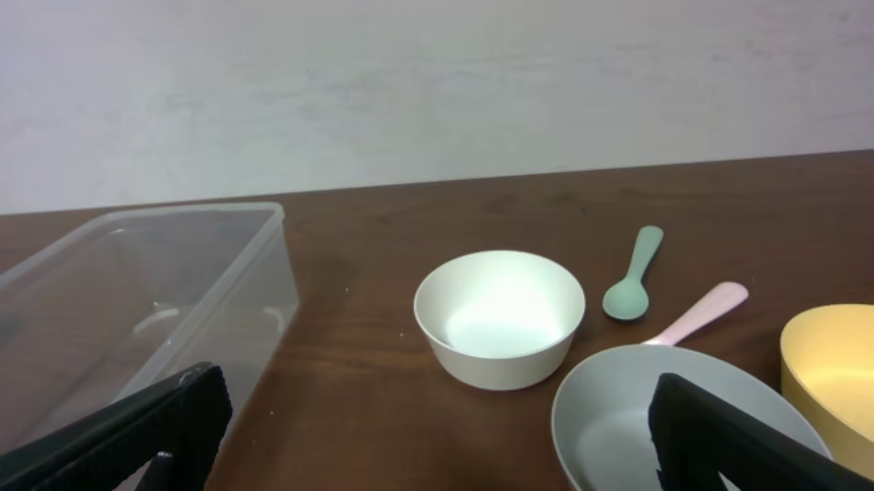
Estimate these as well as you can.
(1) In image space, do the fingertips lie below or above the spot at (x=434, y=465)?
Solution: Above.
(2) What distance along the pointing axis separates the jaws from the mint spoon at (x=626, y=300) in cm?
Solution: About 22.4 cm.
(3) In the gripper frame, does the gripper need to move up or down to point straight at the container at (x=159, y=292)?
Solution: Down.
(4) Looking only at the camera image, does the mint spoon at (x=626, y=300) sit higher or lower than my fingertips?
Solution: Higher.
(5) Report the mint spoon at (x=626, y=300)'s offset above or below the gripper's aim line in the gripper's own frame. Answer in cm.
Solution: Down: 11.2 cm.
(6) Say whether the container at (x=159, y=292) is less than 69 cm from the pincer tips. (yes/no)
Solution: Yes.
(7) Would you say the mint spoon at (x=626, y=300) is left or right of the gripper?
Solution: Right.
